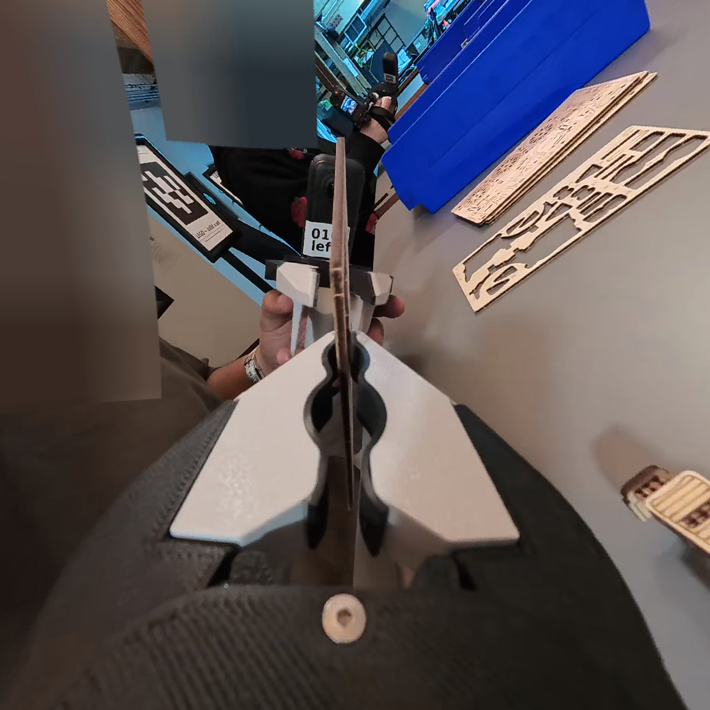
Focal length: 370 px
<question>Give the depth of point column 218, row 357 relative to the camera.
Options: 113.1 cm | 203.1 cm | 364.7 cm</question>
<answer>364.7 cm</answer>
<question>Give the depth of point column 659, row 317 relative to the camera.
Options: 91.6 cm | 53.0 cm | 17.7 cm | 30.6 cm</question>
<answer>17.7 cm</answer>
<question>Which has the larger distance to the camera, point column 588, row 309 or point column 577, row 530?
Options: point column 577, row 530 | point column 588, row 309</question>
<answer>point column 588, row 309</answer>
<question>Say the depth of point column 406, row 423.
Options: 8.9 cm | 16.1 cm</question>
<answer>8.9 cm</answer>
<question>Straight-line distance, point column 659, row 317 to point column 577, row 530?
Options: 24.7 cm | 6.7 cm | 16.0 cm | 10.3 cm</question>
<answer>16.0 cm</answer>
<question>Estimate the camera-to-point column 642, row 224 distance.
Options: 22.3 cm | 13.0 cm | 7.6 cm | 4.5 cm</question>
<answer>22.3 cm</answer>
